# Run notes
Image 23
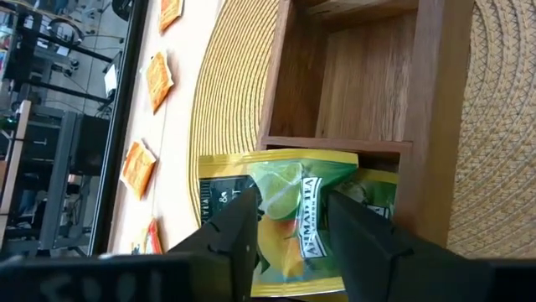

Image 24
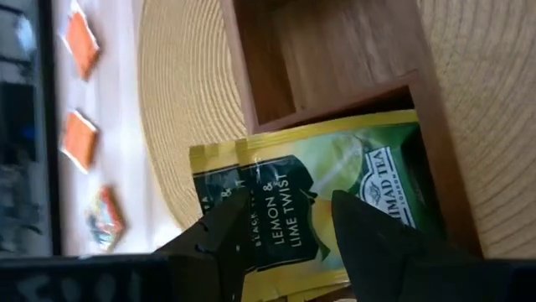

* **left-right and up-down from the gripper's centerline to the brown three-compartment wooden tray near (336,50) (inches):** right: 1.1, up: 2.3
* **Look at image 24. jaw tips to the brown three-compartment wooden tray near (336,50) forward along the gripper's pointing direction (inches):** 2.6
